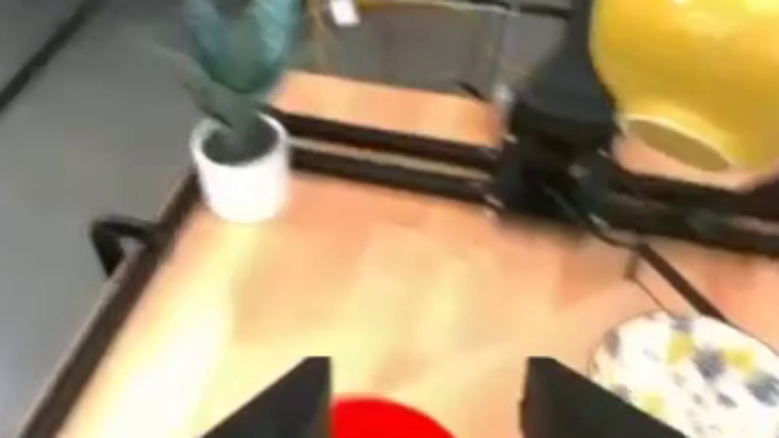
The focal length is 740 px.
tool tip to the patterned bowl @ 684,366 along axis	295 mm
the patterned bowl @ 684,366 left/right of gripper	right
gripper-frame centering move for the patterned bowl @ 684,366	right by 193 mm / down by 152 mm
